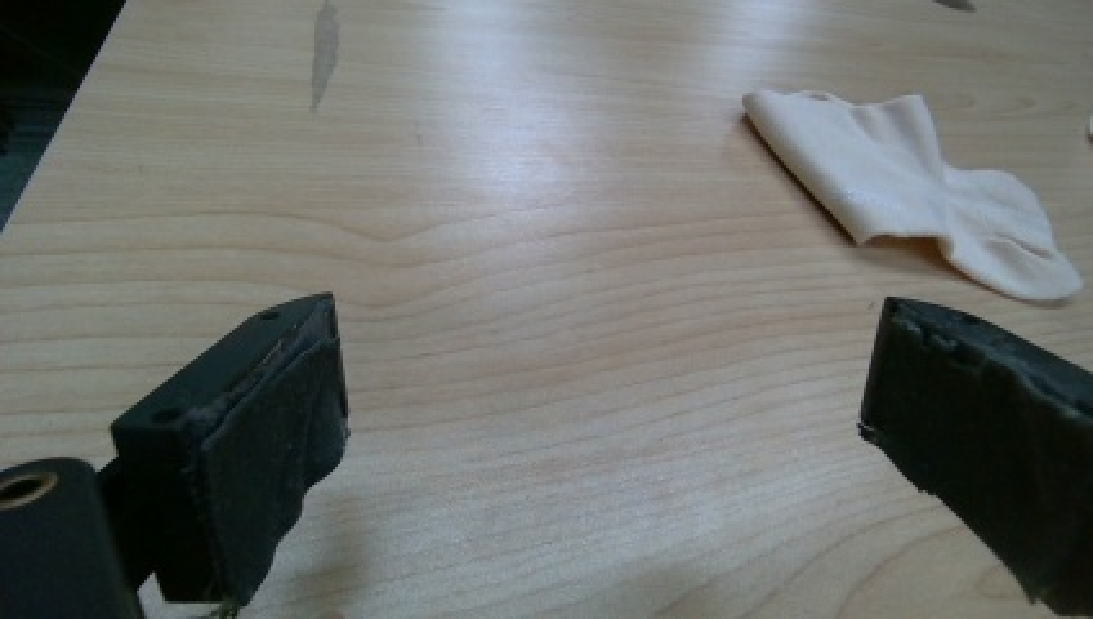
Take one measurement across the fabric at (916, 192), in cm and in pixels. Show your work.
Real span ~ 12.0 cm
Endpoints: (798, 94), (1046, 300)
Apparent span = sqrt((1046 - 798)**2 + (300 - 94)**2) = 322 px
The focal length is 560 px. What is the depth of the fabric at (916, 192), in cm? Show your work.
Depth = focal length * real span / apparent span = 560 * 12.0 / 322 = 20.9 cm
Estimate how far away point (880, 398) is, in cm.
8.8
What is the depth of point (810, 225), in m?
0.203
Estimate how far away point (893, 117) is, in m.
0.233
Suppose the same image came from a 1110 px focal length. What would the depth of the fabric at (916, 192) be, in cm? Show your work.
Depth = focal length * real span / apparent span = 1110 * 12.0 / 322 = 41.4 cm
